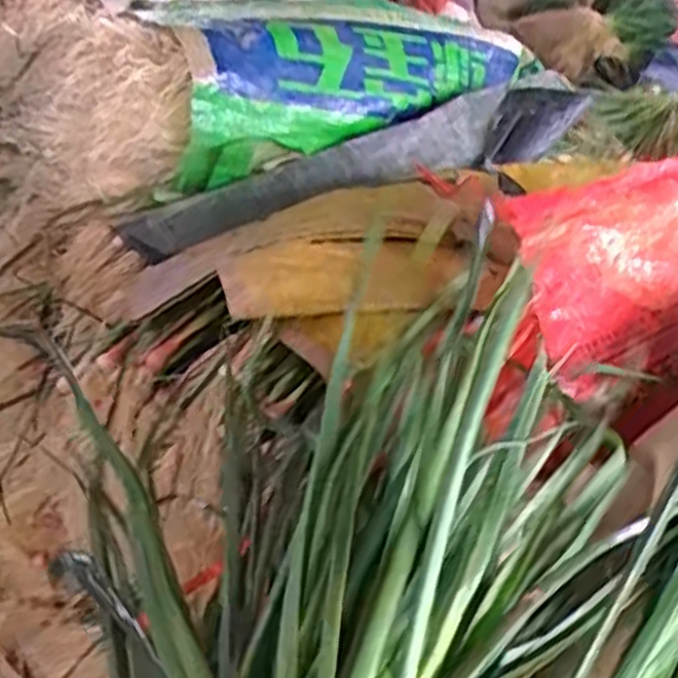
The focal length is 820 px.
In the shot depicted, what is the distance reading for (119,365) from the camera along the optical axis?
658 millimetres

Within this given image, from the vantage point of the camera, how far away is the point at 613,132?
1.840m

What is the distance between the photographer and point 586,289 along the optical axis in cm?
54.6

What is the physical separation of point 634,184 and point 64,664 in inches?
25.51

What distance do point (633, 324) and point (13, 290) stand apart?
2.596 feet

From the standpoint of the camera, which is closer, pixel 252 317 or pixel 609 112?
pixel 252 317

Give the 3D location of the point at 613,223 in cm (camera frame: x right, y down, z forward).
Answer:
(19.3, -8.1, 57.3)

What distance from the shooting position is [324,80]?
2.989 ft

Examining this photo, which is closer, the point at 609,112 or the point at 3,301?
the point at 3,301

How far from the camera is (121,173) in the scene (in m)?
0.945

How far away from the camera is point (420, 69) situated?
99.2cm

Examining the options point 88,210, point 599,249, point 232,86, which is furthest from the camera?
point 88,210

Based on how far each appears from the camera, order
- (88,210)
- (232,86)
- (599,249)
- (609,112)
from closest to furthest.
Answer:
(599,249)
(232,86)
(88,210)
(609,112)

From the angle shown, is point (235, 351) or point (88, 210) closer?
point (235, 351)

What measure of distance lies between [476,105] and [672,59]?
1407mm

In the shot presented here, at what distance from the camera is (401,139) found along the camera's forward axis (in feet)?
2.991

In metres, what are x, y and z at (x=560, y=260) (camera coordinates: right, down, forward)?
(0.146, -0.052, 0.537)

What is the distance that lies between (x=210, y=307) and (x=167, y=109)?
13.10 inches

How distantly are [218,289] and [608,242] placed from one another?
0.944ft

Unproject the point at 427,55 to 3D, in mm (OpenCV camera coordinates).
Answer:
(109, -346, 1001)

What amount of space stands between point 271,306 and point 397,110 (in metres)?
0.467

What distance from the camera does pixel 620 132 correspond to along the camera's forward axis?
183.8cm

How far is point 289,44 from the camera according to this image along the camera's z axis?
90.9 centimetres
